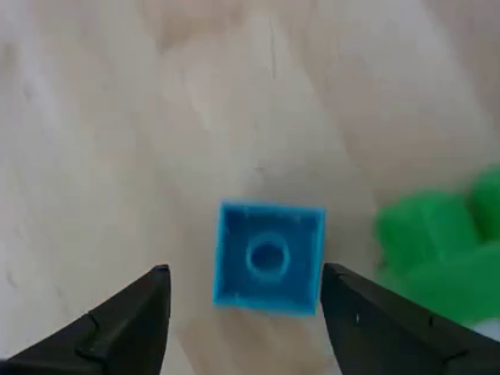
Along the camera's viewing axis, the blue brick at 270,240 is 116 millimeters out.
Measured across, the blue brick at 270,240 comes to 31 millimeters.
